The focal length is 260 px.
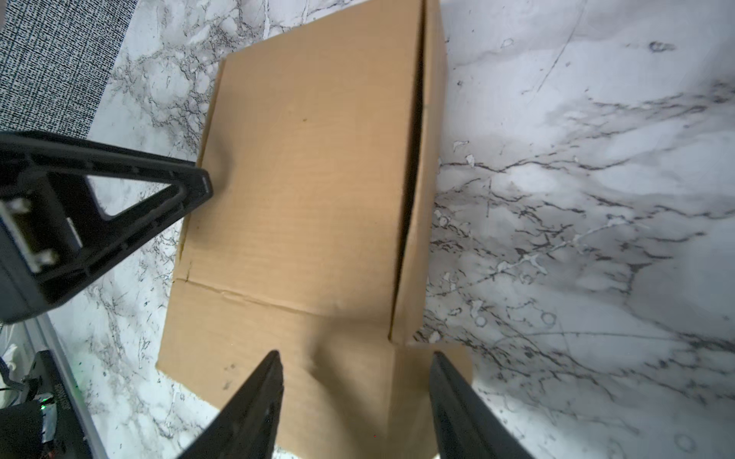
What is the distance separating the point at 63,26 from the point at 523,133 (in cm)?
69.0

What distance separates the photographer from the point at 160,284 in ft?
0.866

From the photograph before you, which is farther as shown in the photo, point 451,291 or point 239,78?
point 239,78

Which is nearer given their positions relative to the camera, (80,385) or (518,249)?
(518,249)

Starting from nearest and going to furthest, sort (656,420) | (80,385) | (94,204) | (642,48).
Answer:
(656,420)
(642,48)
(94,204)
(80,385)

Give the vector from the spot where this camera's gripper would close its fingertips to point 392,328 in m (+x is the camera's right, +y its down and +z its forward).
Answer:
(0.014, -0.013, 0.001)

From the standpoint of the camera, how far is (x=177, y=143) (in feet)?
0.971

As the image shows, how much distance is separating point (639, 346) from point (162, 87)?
19.17 inches

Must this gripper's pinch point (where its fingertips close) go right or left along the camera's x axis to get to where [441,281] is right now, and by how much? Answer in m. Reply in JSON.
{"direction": "right", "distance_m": 0.048}

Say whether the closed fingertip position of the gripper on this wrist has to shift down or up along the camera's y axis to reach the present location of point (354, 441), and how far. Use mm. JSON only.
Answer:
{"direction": "down", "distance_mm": 24}

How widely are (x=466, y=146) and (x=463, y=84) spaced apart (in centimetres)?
3.8

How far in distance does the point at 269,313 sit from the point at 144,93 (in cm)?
40.5

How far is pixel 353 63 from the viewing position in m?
0.126

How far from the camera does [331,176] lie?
11.9 centimetres

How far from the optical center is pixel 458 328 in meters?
0.135

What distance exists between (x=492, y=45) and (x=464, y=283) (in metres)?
0.132

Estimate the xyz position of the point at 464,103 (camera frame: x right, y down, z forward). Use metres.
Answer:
(0.064, -0.066, 0.154)

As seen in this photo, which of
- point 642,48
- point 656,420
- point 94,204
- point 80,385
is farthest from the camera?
point 80,385

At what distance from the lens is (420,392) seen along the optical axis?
9.6cm

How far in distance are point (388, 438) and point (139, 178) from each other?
150 mm

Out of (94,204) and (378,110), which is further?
(94,204)

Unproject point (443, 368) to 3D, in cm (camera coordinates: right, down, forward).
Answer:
(2.8, 4.5, 8.2)

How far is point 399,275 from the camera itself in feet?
0.327

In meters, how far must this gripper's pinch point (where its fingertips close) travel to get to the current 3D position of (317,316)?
0.025

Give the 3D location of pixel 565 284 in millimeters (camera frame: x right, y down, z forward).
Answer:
(96, 28, 119)

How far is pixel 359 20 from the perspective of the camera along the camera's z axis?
13.1cm

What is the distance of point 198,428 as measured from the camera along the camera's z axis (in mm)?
207
